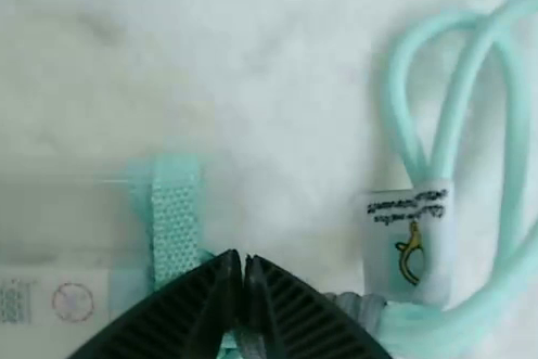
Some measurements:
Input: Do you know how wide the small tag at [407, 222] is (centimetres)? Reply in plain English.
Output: The real-world width of the small tag at [407, 222] is close to 2.4 cm.
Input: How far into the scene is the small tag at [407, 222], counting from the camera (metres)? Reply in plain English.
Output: Looking through the camera, the small tag at [407, 222] is about 0.136 m away.
